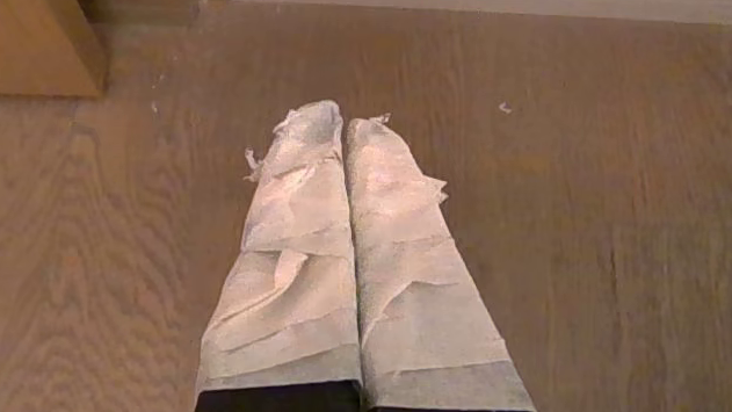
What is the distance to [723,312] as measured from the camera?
2.394ft

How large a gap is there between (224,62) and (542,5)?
33.0 cm

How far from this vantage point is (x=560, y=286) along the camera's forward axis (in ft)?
2.366

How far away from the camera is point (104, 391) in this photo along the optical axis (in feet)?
2.140

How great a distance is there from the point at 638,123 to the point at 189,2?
1.503 feet

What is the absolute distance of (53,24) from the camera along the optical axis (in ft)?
1.871

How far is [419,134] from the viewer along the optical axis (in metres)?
0.738

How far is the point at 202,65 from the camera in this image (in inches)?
29.40

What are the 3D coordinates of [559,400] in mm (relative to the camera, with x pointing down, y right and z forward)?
(168, 165, 692)

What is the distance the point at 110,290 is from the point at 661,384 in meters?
0.497

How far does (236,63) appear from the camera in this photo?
751mm

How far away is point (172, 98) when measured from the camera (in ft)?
2.407

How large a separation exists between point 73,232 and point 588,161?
1.632ft

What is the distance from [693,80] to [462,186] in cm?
26.3

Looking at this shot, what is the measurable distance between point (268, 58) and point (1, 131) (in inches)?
10.92

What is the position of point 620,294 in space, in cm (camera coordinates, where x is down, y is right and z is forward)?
(7.9, 22.7, 72.5)

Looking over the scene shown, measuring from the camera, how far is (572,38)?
0.795 meters

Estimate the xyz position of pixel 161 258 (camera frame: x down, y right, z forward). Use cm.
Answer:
(4.9, -19.1, 68.9)
